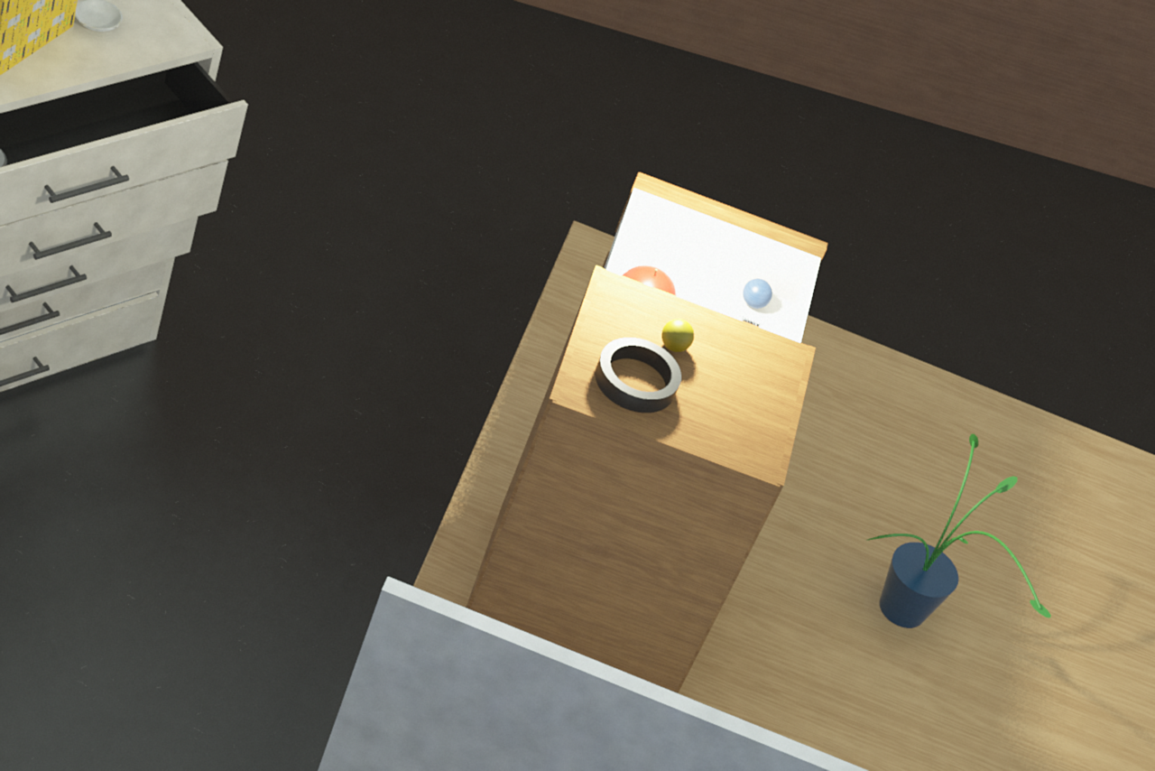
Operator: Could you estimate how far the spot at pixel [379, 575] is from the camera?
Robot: About 4.35 m from the camera.
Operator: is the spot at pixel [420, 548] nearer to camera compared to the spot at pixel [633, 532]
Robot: Nope
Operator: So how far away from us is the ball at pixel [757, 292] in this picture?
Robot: The camera is 3.18 m from the ball at pixel [757, 292].
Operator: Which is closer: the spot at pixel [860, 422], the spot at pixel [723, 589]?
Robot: Should be the spot at pixel [723, 589].
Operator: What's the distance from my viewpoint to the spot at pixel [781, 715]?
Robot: The camera is 3.19 m from the spot at pixel [781, 715].
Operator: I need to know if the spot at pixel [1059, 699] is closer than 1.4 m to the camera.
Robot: Nope
